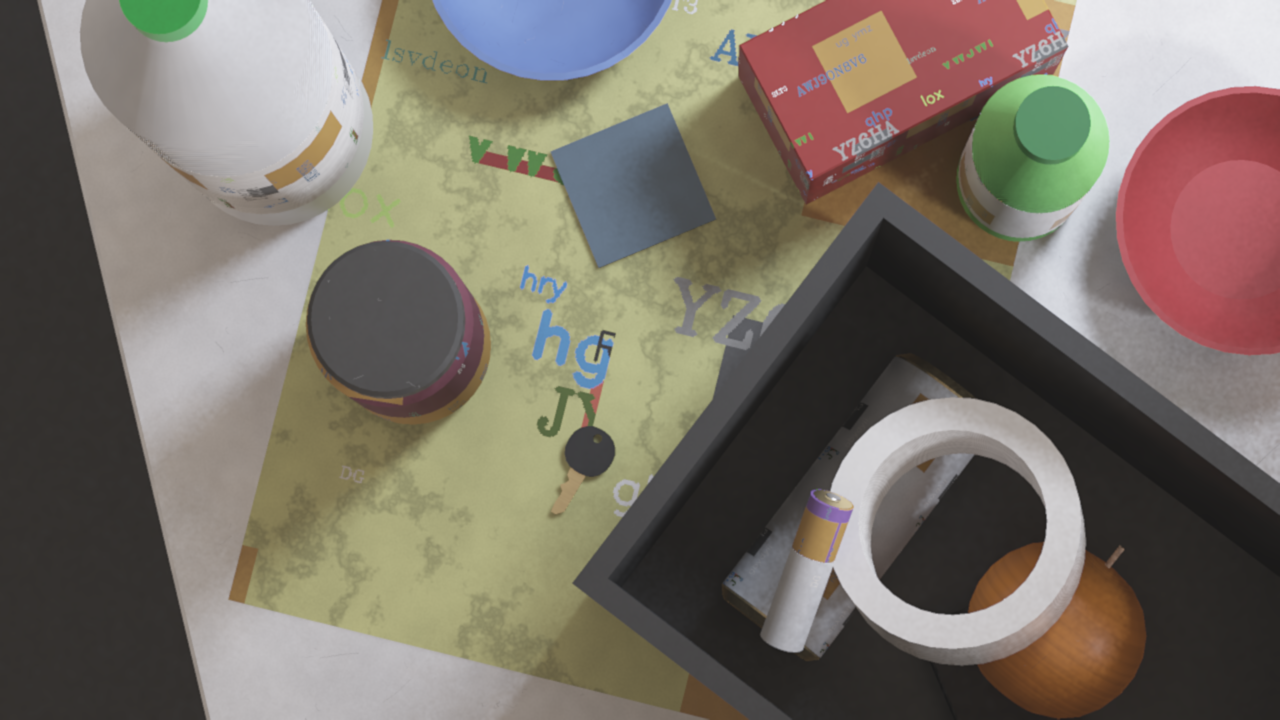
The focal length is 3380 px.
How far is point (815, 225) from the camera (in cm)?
151.1
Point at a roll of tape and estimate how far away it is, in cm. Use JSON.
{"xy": [924, 443], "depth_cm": 138.8}
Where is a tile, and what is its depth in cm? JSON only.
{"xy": [633, 185], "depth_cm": 151.2}
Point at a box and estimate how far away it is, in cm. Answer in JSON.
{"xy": [886, 77], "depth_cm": 143.7}
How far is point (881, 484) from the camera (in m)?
1.398
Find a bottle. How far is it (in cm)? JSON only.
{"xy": [1032, 157], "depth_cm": 135.7}
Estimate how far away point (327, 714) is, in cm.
149.7
